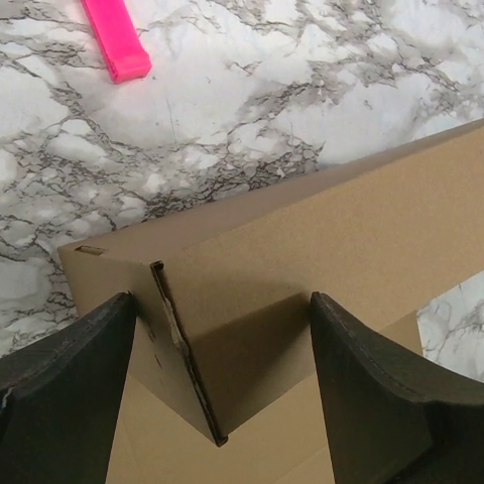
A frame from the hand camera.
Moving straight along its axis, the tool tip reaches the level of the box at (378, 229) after 28 mm.
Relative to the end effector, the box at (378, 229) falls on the right.
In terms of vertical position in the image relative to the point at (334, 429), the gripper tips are further up.
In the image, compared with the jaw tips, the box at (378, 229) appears higher.
